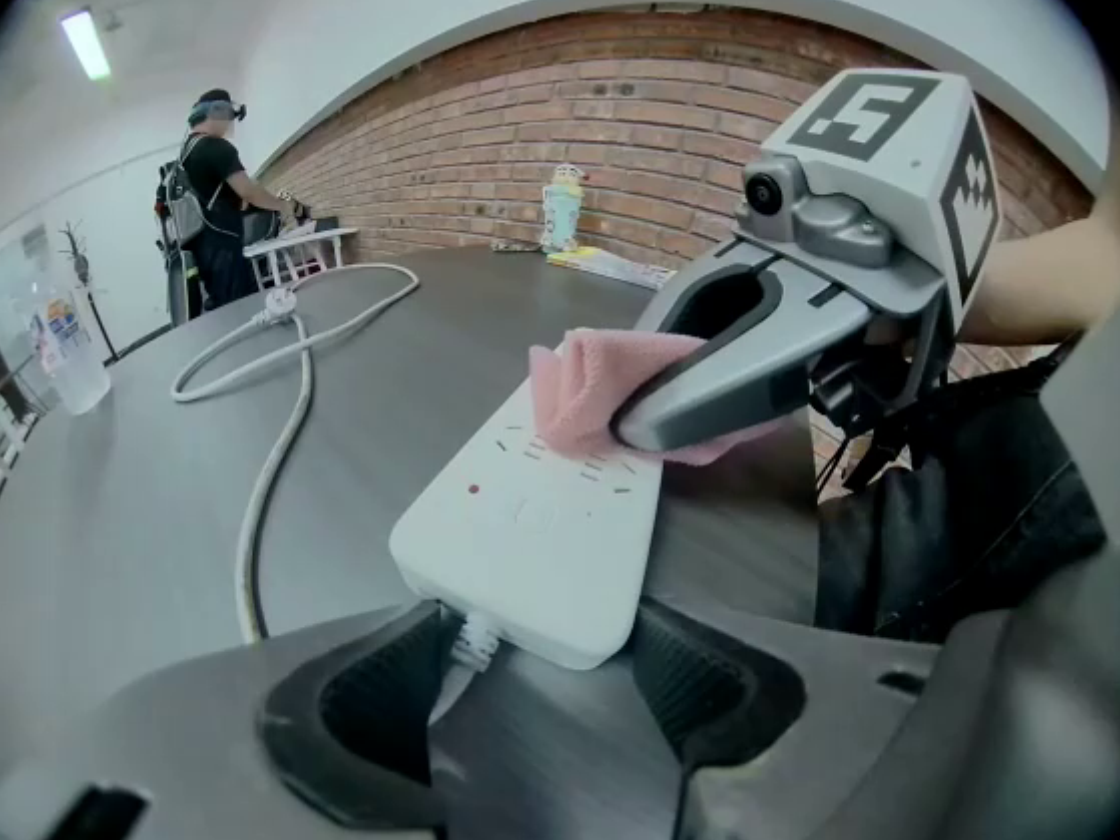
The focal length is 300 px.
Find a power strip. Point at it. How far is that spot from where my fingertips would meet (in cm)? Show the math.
Where the fingertips would meet: at (557, 595), depth ≈ 11.0 cm
Power strip: at (529, 540), depth ≈ 9.8 cm
Ahead = object depth - fingertip depth = 9.8 - 11.0 = -1.2 cm
Right of the fingertips ≈ -1.0 cm
Down from the fingertips ≈ -2.6 cm
Distance = √(ahead² + right² + down²) = √((-1.2)² + (-1.0)² + (-2.6)²) = 3.0 cm
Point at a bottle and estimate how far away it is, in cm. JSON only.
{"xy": [562, 197], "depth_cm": 58.3}
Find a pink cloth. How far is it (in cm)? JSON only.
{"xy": [584, 381], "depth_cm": 10.4}
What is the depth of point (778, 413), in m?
0.097
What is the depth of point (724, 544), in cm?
13.5
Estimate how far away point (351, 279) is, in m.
0.428
